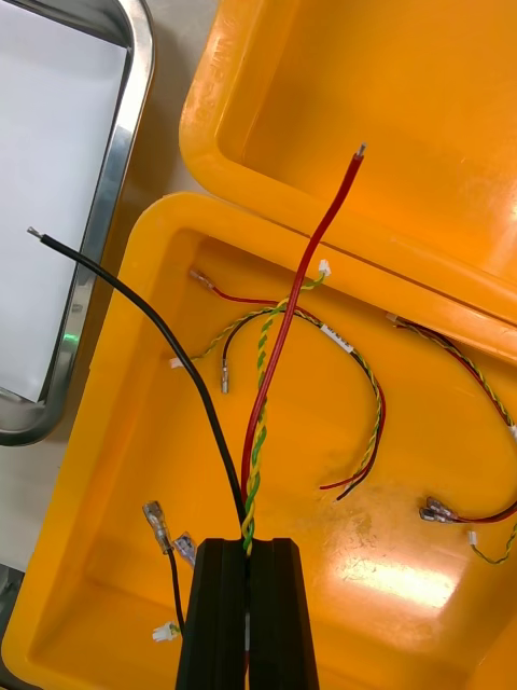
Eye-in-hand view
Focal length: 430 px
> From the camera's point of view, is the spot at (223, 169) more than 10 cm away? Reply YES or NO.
YES
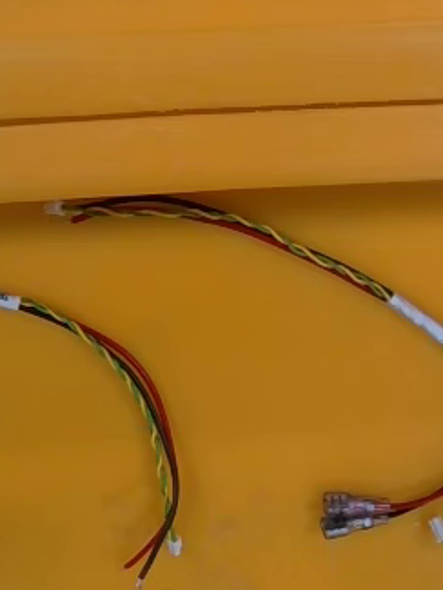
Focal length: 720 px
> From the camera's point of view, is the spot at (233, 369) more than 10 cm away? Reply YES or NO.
YES
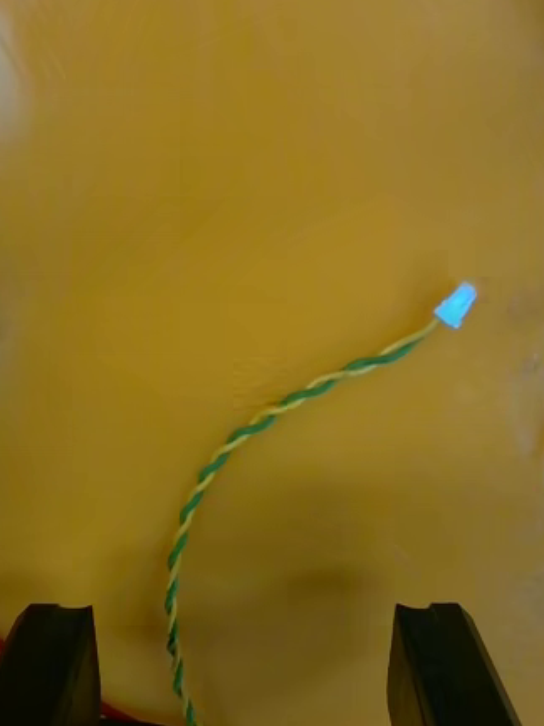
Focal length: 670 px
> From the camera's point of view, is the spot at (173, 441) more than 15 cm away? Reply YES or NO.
NO
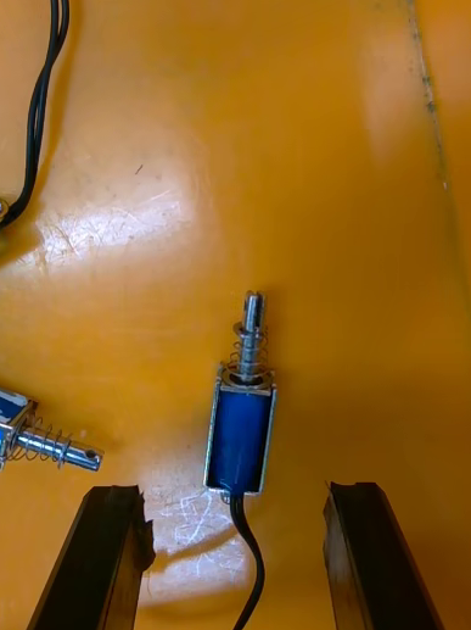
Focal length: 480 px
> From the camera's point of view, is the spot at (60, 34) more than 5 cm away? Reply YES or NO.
YES
